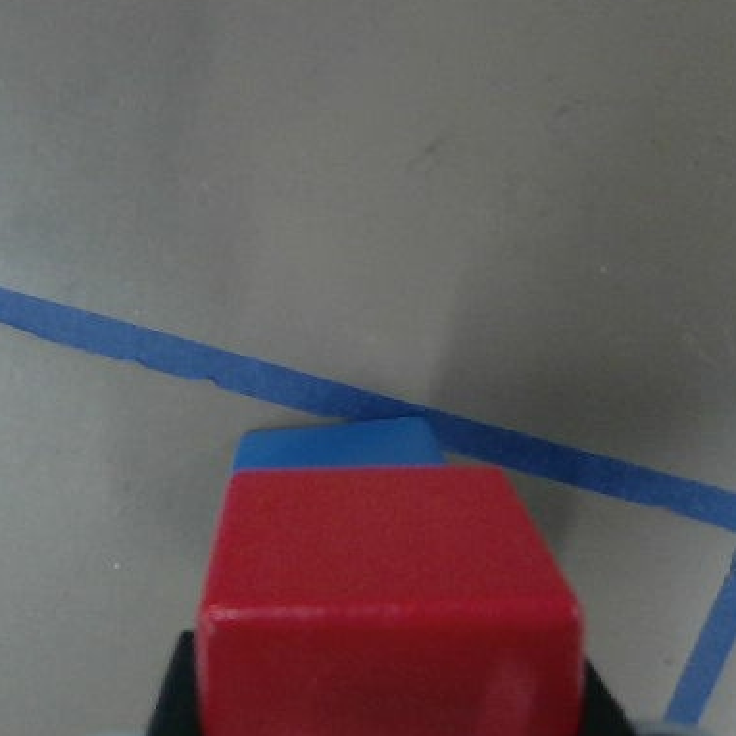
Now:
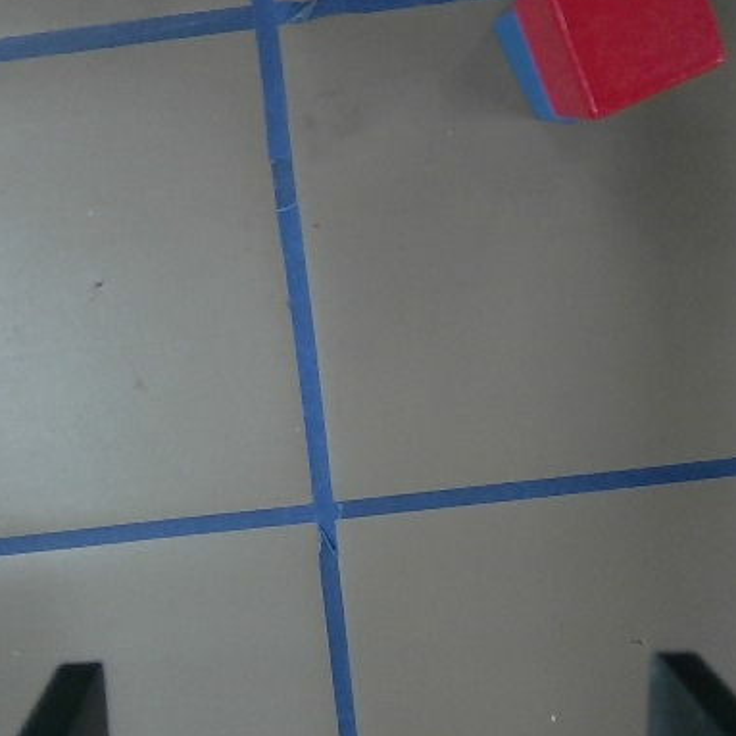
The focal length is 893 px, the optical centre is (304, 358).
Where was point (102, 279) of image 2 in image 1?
out of view
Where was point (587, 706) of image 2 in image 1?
out of view
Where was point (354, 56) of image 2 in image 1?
[0, 394]
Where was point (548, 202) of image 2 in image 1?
hidden
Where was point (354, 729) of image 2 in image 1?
out of view
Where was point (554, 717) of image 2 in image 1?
out of view
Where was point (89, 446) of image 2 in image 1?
out of view
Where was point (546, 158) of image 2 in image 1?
hidden
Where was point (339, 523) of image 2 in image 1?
out of view
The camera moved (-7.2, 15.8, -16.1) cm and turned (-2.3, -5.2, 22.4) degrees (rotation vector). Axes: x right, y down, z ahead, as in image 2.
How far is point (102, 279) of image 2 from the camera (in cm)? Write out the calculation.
In image 1: out of view, so can't triangulate
Estimated depth ≈ 42.3 cm
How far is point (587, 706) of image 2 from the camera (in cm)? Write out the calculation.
In image 1: out of view, so can't triangulate
Estimated depth ≈ 49.2 cm
